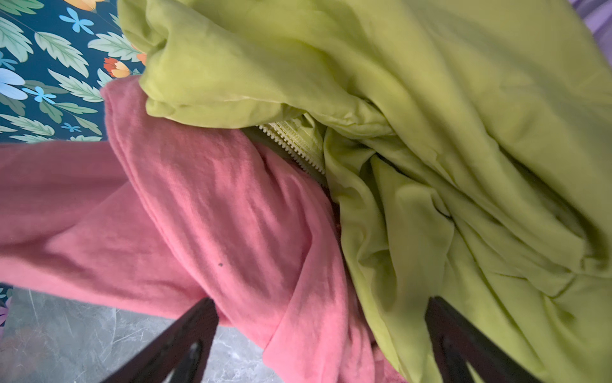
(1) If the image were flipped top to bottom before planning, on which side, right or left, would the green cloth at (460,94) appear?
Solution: Right
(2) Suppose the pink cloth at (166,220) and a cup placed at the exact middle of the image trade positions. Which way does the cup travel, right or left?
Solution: Left
